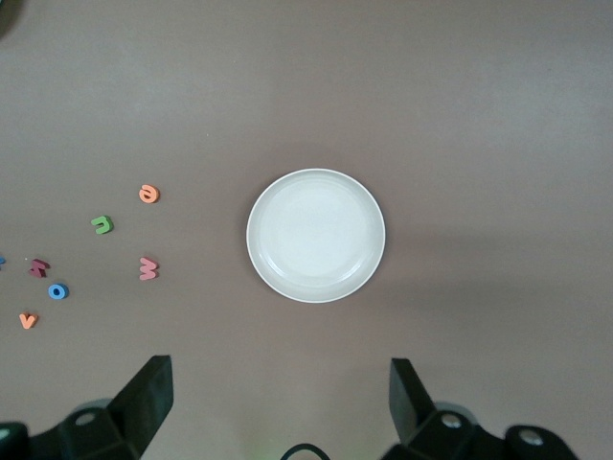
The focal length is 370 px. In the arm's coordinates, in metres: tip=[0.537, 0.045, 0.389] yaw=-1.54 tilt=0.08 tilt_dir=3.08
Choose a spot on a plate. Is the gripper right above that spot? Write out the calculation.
Plate: pixel (316, 227)
Going straight down, the gripper lands at: (300, 219)
Error right in the picture ≈ 0.023 m
Error up in the picture ≈ -0.012 m
Picture right, in the arm's axes = (cos(yaw), sin(yaw)) = (cos(-1.54), sin(-1.54)) = (0.031, -1.000)
Picture up, in the arm's axes = (-sin(yaw), cos(yaw)) = (1.000, 0.031)
Move = error right · picture right + error up · picture up = 0.023 · (0.031, -1.000) + (-0.012) · (1.000, 0.031) = (-0.011, -0.023) m
Target = tip + move = (0.537, 0.045) + (-0.011, -0.023) = (0.526, 0.022) m
Length of the move = √((-0.011)² + (-0.023)²) = 0.025 m
Lined up (within 0.02 m)? 0.025 ≥ 0.02, so no
